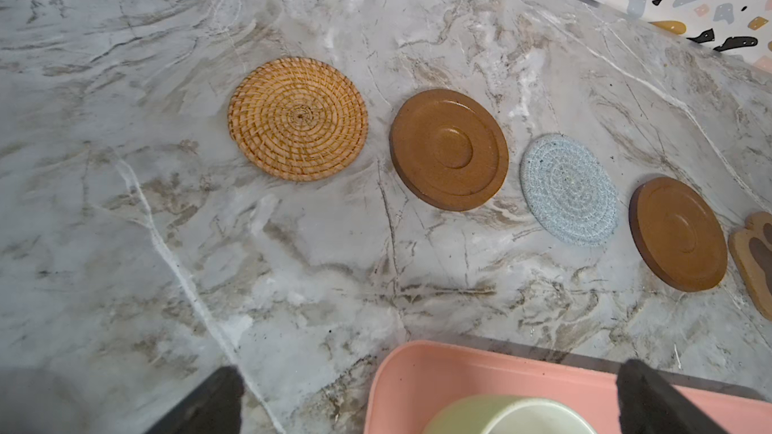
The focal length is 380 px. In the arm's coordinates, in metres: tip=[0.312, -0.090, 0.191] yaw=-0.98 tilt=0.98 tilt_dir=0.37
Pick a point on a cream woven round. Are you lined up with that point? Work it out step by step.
Cream woven round: at (299, 123)
Where the gripper would land if it went straight down: (336, 387)
Offset right in the picture: about -0.048 m
Offset up in the picture: about 0.176 m
Picture right, in the arm's axes = (cos(yaw), sin(yaw)) = (cos(-0.98), sin(-0.98)) = (0.557, -0.830)
Picture up, in the arm's axes = (-sin(yaw), cos(yaw)) = (0.830, 0.557)
Move = offset right * picture right + offset up * picture up = -0.048 * (0.557, -0.830) + 0.176 * (0.830, 0.557) = (0.119, 0.138) m
Target = tip + move = (0.312, -0.090) + (0.119, 0.138) = (0.431, 0.048) m
Length of the move = sqrt(0.119^2 + 0.138^2) = 0.182 m
Lined up (within 0.02 m)? 0.182 >= 0.02, so no
